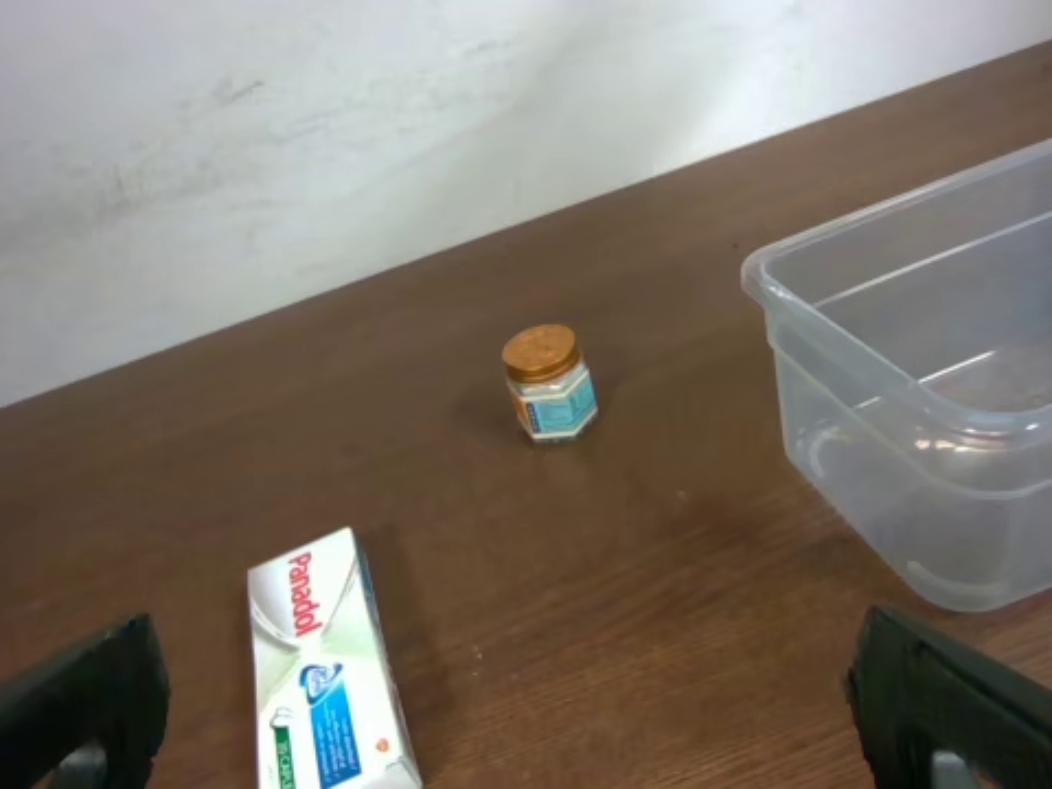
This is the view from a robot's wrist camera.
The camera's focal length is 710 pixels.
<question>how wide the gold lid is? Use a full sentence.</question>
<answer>The estimated width of the gold lid is 3.7 cm.</answer>
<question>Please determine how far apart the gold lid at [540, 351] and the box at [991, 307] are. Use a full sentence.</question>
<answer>The Euclidean distance from the gold lid at [540, 351] to the box at [991, 307] measures 21.3 cm.</answer>
